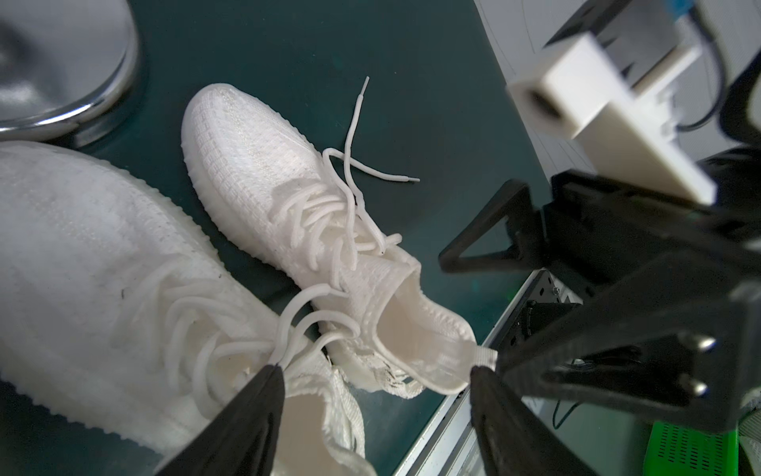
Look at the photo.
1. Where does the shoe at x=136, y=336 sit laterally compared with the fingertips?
11.0cm left.
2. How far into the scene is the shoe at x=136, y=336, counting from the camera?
12.1cm.
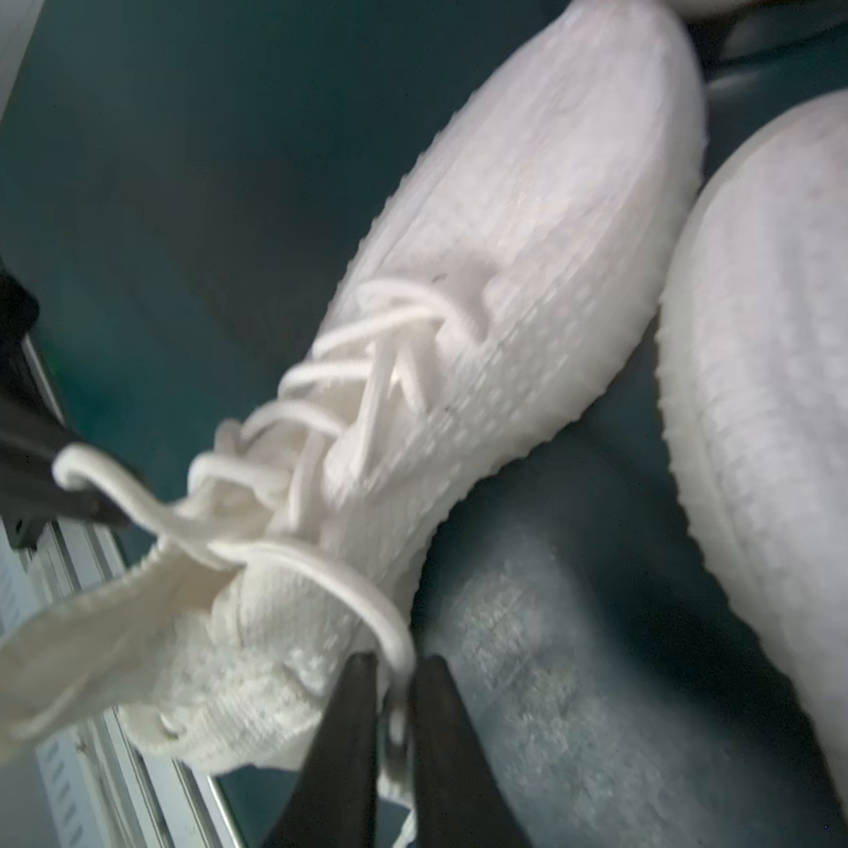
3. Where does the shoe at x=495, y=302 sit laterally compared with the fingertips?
2.7cm right.
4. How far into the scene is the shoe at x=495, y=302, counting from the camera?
11.4cm.
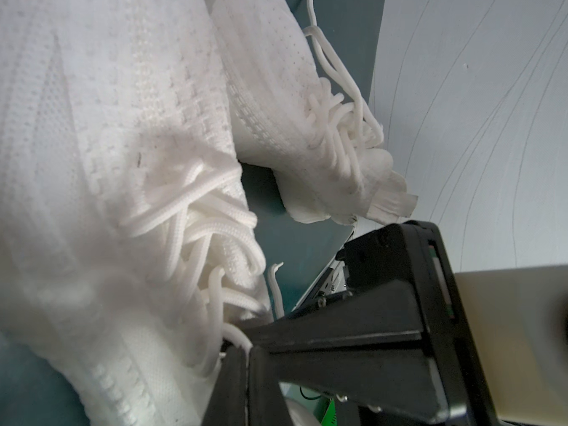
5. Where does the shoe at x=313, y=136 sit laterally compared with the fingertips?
3.8cm right.
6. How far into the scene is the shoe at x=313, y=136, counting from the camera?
16.7cm.
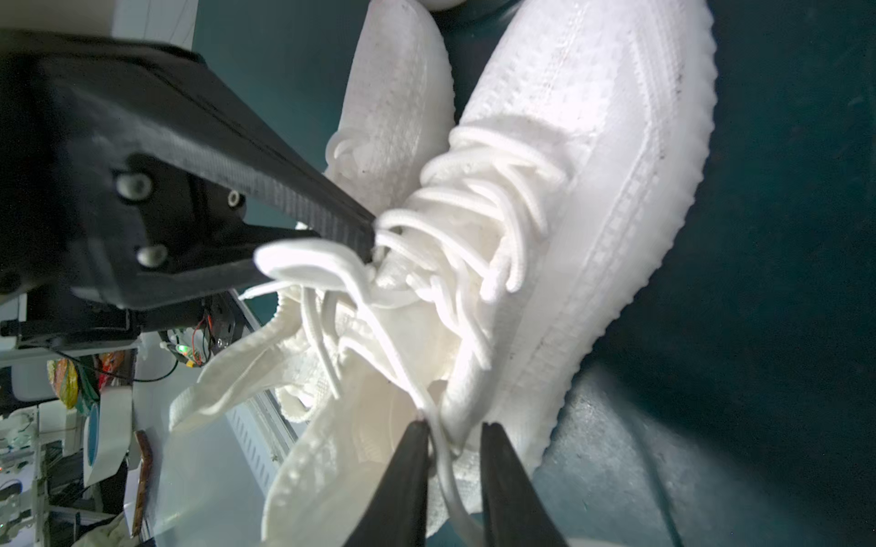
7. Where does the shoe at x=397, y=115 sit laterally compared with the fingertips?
2.6cm left.
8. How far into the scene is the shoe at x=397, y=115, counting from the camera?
16.1cm.
